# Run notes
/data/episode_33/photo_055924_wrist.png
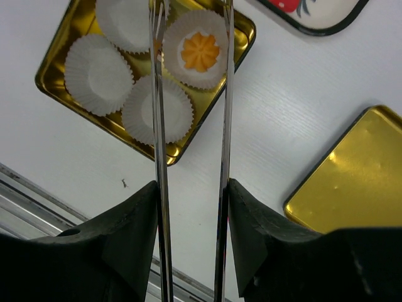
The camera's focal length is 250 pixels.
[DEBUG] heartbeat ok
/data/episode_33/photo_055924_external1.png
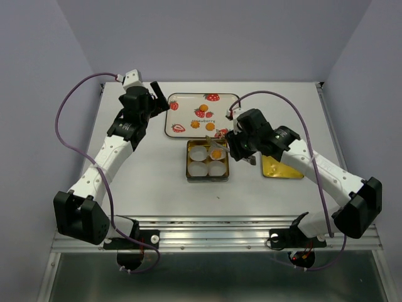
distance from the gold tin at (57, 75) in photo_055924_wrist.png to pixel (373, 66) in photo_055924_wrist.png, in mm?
355 millimeters
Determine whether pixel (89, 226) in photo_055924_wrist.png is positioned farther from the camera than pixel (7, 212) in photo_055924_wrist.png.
no
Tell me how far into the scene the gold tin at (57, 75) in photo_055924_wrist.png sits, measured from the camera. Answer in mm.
270 millimeters
